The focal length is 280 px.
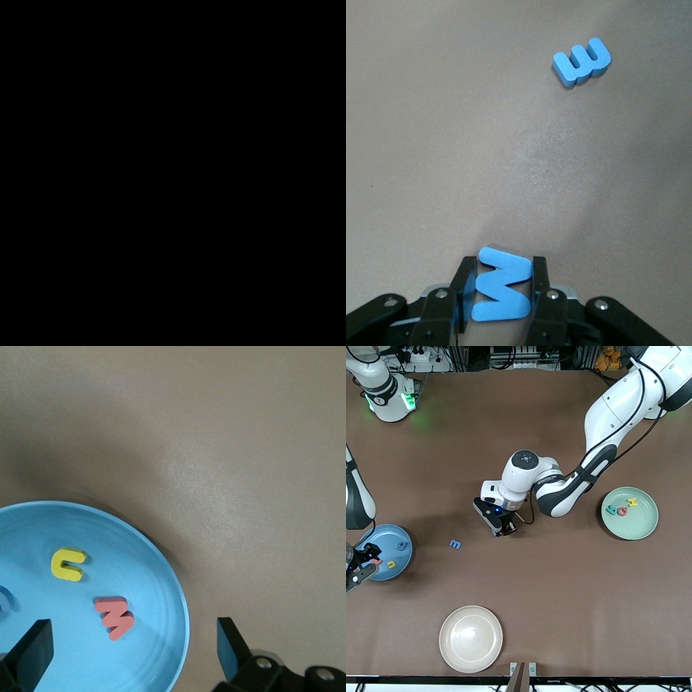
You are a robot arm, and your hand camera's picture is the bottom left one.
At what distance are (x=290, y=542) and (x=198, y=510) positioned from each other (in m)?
0.082

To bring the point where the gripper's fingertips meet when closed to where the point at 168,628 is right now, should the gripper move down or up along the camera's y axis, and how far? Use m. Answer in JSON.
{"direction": "down", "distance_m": 0.026}

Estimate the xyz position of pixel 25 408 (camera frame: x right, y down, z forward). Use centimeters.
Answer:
(-10.7, -8.0, 19.3)

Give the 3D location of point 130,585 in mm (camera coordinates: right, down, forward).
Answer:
(-33, 53, 218)

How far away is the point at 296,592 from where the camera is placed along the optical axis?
241 mm

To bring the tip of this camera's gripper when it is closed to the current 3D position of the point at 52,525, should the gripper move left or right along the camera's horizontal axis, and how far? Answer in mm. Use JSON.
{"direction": "left", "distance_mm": 66}

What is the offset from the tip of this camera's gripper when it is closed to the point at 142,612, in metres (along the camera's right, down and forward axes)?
(-0.002, 0.015, 0.061)

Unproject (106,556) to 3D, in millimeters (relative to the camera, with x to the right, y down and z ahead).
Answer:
(-51, 28, 211)

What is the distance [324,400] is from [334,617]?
179mm

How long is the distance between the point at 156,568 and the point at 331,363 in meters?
0.199

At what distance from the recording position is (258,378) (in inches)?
8.21

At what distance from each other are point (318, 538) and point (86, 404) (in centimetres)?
21.0

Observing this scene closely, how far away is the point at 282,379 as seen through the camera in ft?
0.691

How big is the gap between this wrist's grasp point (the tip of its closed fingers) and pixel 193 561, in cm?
7.9

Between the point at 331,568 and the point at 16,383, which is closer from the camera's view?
the point at 16,383

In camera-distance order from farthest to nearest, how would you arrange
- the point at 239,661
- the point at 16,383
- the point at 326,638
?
the point at 326,638, the point at 16,383, the point at 239,661

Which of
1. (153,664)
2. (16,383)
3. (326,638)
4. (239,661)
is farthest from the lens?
(326,638)

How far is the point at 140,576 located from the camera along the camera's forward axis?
21.5cm

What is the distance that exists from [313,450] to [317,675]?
0.174 meters

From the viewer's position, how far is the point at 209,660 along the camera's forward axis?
0.244 metres

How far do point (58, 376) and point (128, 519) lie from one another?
115mm

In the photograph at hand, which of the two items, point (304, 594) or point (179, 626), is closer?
point (179, 626)

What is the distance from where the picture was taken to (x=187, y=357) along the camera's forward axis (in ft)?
0.658

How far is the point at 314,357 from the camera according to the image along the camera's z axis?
211 mm

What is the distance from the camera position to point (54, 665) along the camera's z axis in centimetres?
22.3

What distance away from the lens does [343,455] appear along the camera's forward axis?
0.741ft
